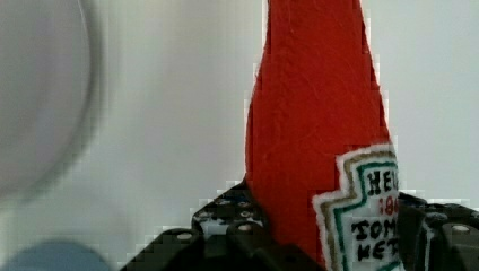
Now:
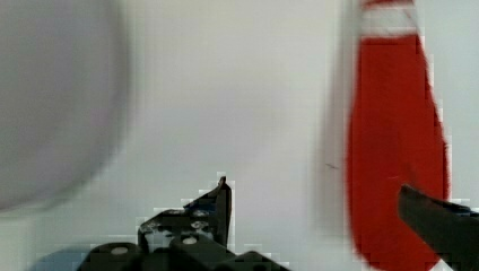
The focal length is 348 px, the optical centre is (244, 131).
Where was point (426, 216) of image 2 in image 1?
on the gripper
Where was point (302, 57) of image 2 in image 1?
hidden
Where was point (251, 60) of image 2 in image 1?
hidden
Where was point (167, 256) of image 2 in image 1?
on the gripper
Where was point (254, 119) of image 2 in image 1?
hidden
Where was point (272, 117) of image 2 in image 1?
hidden
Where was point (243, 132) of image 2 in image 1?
hidden
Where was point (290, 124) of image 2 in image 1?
hidden
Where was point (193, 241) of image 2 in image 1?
on the gripper
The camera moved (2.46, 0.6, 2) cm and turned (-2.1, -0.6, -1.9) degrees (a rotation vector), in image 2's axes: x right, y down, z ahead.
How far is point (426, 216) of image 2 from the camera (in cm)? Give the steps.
Match in image 1: it moves with the camera, so can't triangulate
Depth ≈ 14.5 cm
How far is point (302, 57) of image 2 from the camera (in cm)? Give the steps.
Match in image 1: hidden, so can't triangulate
Depth ≈ 22.5 cm
